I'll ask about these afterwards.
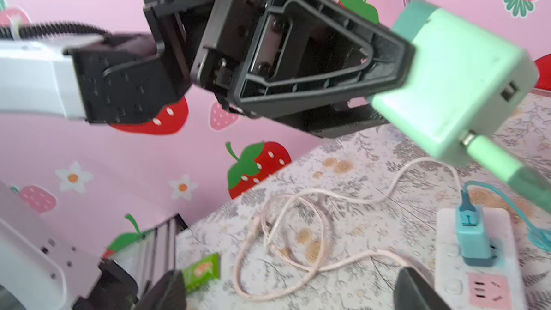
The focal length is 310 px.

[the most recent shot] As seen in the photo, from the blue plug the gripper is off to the left.
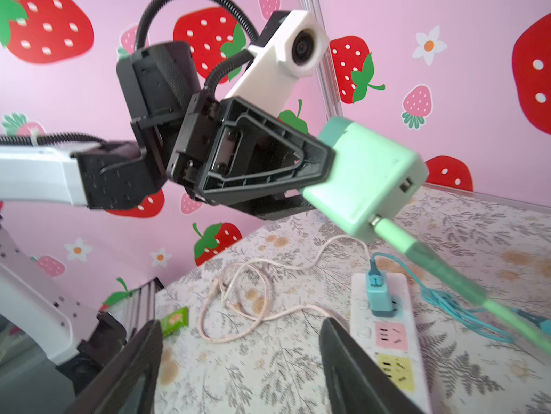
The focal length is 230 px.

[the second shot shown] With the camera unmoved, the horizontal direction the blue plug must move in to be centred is left.
